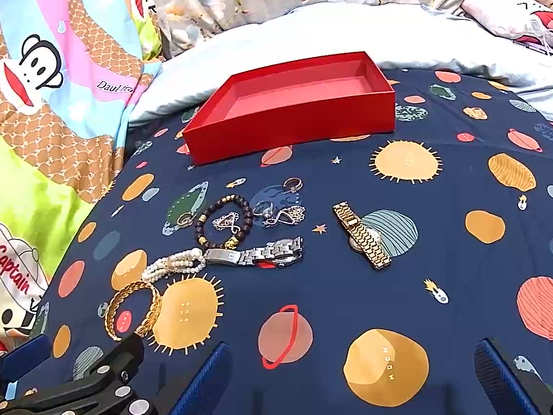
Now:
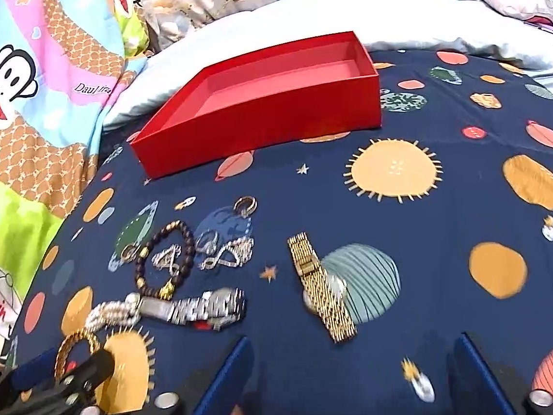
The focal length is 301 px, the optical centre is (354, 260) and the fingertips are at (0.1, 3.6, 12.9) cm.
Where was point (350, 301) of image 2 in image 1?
[383, 244]
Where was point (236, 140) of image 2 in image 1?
[274, 137]
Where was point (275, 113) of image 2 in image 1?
[308, 117]
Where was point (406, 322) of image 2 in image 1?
[425, 257]
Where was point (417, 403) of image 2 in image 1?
[437, 304]
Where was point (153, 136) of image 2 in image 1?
[198, 129]
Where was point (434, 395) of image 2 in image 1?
[448, 299]
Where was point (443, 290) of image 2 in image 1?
[448, 238]
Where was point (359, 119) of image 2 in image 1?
[378, 125]
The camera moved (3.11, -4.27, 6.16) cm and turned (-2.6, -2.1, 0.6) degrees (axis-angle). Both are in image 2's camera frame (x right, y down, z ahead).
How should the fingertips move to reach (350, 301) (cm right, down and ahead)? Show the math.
Match in image 1: (383, 244)
Lens distortion: small
Corrected for the turn = (383, 244) rotated by (2.6, 2.1, -0.6) degrees = (394, 230)
Parallax in y = 230 − 301 = -71 px
Pixels from centre = 230 − 260 = -30 px
Depth = (focal length × move down − pixels from centre × move ahead) ÷ parallax = (301 × (-4.27) − (-30) × 6.16) ÷ (-71) = (-1285.27 − (-184.8)) ÷ (-71) = -1100.47 ÷ (-71) = 15.5 cm
Right of the camera = (x − centre x) × depth ÷ focal length = (350 − 354) × 15.5 ÷ 301 = -0.2 cm
Down from the camera = (y − centre y) × depth ÷ focal length = (301 − 260) × 15.5 ÷ 301 = 2.1 cm
Offset = (right, down, depth) − fingertips = (-0.2, 2.1, 15.5) − (0.1, 3.6, 12.9) = (-0.3, -1.5, 2.6) cm
Is that point where the fingertips would close? no
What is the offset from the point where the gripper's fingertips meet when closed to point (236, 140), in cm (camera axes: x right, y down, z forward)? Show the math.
Match in image 1: (274, 137)
Lens distortion: too large to triangulate
Depth ≈ 23.8 cm
Right of the camera ≈ -10.5 cm
Down from the camera ≈ -10.7 cm
Offset = (right, down, depth) − fingertips = (-10.5, -10.7, 23.8) − (0.1, 3.6, 12.9) = (-10.6, -14.3, 10.9) cm
Is that point where the fingertips would close? no
